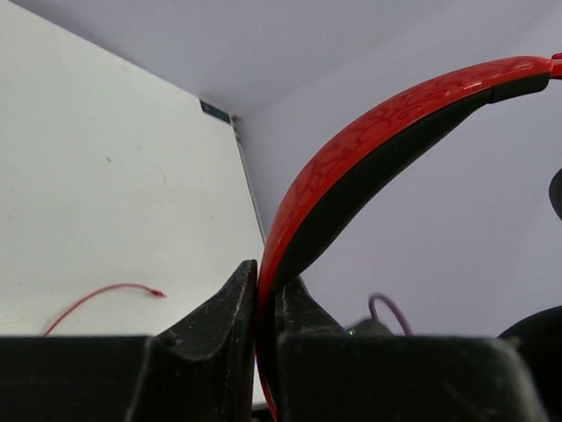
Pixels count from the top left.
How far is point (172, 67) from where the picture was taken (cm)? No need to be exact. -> 79 cm or so.
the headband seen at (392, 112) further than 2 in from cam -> Yes.
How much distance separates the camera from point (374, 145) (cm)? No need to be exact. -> Roughly 10 cm from the viewpoint.
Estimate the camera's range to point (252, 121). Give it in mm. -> 1048 mm or so.
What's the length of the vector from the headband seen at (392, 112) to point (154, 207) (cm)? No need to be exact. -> Close to 61 cm.
